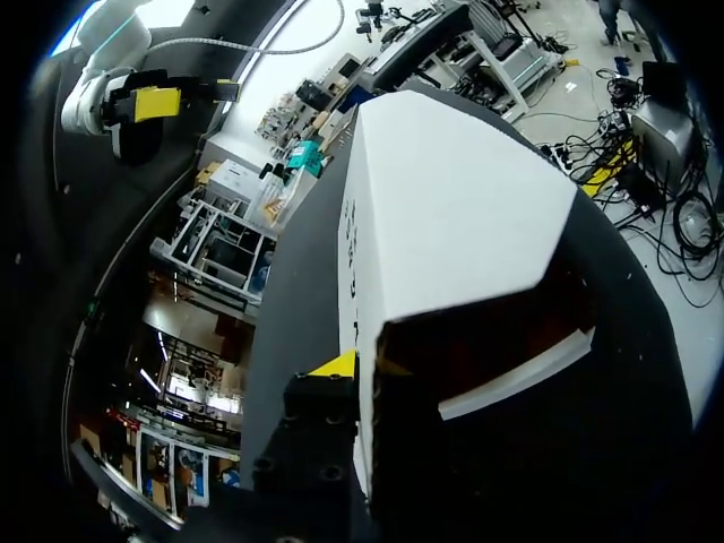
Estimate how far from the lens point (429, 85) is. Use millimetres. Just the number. 338
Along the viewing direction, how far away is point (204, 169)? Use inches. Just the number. 150.3
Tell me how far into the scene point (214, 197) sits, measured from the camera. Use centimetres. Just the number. 365.1
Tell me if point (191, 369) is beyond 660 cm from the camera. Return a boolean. False
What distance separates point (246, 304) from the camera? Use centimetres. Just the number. 279.7
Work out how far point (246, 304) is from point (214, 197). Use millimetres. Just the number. 2318
